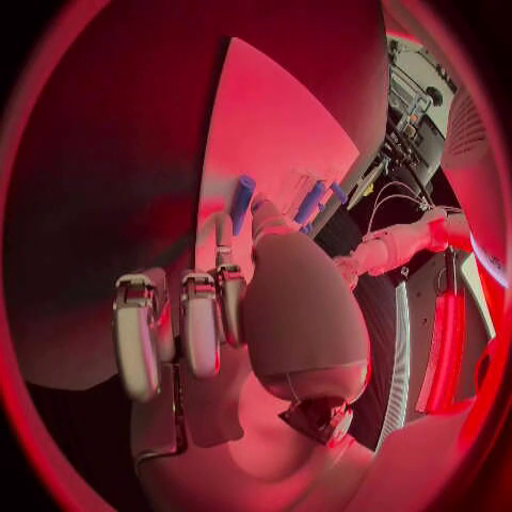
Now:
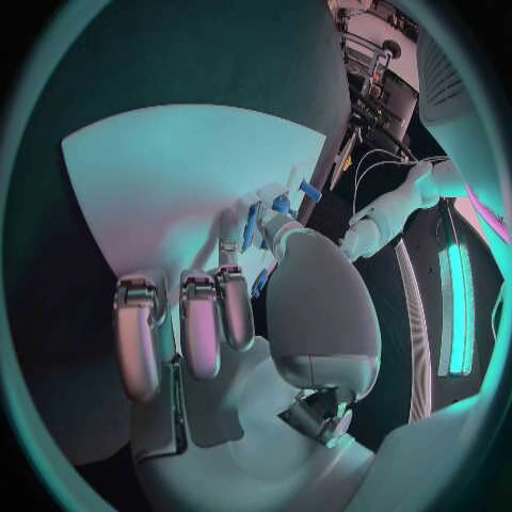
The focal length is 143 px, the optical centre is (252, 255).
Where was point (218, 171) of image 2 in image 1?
[291, 131]
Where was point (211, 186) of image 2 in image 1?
[284, 140]
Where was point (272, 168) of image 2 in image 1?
[319, 154]
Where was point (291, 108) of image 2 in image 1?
[343, 114]
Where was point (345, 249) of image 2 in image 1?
[355, 259]
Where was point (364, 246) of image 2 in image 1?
[372, 263]
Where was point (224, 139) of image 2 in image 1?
[302, 111]
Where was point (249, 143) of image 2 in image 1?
[313, 124]
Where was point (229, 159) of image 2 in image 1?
[300, 128]
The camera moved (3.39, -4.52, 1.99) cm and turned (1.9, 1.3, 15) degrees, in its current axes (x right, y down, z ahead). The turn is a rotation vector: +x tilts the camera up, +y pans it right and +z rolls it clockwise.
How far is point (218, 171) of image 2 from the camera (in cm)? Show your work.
Match in image 1: (291, 131)
Lens distortion: too large to triangulate
Estimated depth: about 9.4 cm
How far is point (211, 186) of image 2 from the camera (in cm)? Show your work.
Match in image 1: (284, 140)
Lens distortion: too large to triangulate
Estimated depth: about 9.7 cm
